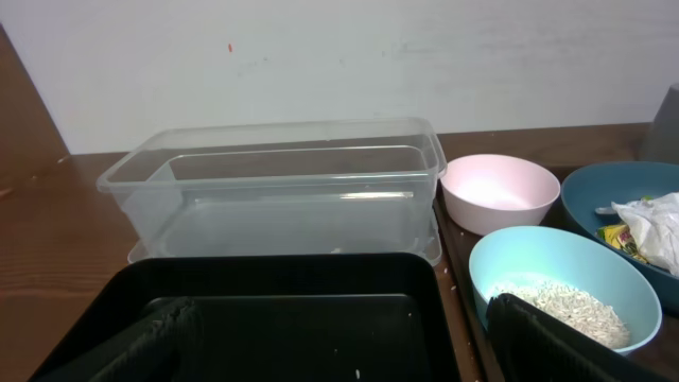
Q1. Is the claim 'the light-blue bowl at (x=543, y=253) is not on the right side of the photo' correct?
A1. no

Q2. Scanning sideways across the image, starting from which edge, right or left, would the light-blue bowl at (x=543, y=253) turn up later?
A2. left

